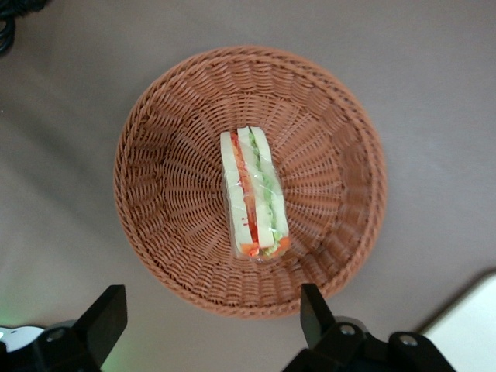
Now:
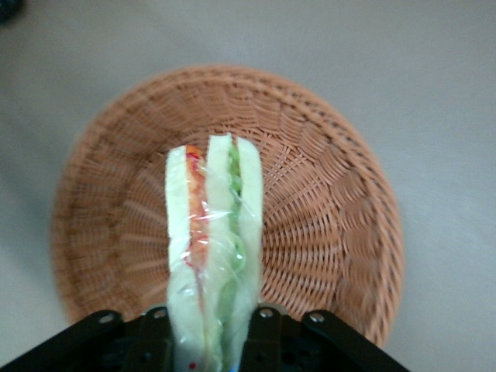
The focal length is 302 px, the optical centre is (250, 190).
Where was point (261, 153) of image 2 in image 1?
[276, 114]
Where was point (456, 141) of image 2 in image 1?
[424, 95]
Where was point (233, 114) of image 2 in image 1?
[253, 83]
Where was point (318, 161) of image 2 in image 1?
[321, 117]
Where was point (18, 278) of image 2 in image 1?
[76, 231]
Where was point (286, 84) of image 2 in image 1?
[298, 60]
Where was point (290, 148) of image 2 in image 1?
[299, 108]
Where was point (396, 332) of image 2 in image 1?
[381, 241]
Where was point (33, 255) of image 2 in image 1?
[87, 211]
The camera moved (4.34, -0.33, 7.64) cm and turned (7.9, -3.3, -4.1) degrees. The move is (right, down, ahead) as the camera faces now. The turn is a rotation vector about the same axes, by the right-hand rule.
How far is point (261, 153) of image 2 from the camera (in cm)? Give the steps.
In image 1: (276, 114)
Lens distortion: small
Without the rotation = (276, 114) rotated by (-7.9, 3.3, 4.1) degrees = (297, 159)
Shift in x = 297 - 261 = 36 px
Pixels from centre = 297 - 250 = 47 px
Depth = (focal length · move right - pixels from centre · move ahead) / shift = (302 · 4.34 - 47 · 7.64) / 36 = (1310.68 - 359.08) / 36 = 951.6 / 36 = 26.4 cm
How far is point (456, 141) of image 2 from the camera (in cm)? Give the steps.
In image 1: (424, 95)
Lens distortion: small
Without the rotation = (424, 95) rotated by (-7.9, 3.3, 4.1) degrees = (447, 150)
Shift in x = 447 - 456 = -9 px, too small to triangulate
Estimated depth ≈ 24.1 cm
